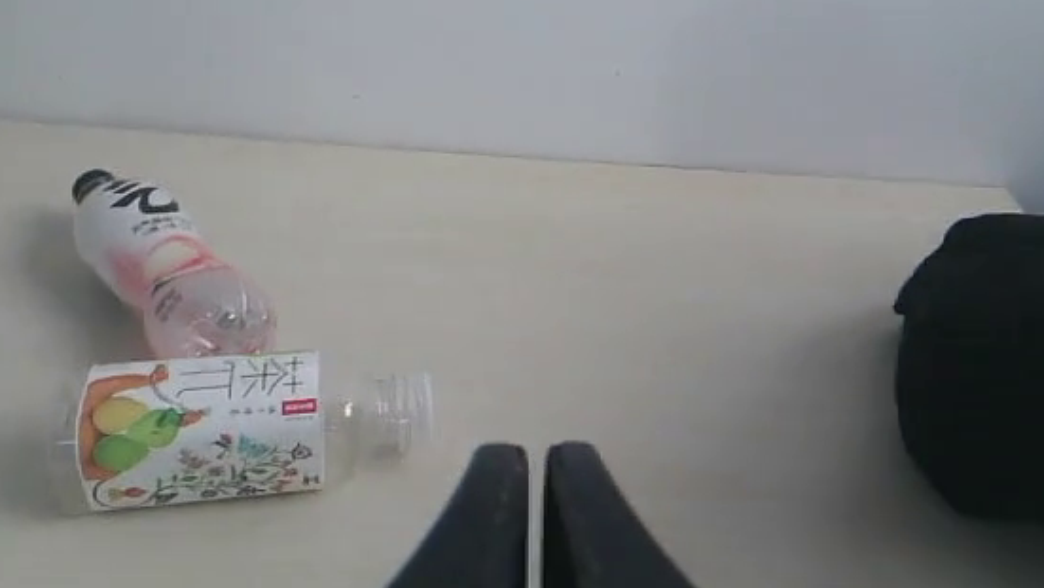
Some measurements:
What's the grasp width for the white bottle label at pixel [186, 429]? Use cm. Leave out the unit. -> 6.9
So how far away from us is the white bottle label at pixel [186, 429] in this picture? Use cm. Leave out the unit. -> 44.5
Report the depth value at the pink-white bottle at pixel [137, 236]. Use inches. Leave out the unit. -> 22.0
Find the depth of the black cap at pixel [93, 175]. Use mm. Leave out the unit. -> 619
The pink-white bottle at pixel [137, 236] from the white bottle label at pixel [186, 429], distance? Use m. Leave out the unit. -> 0.163
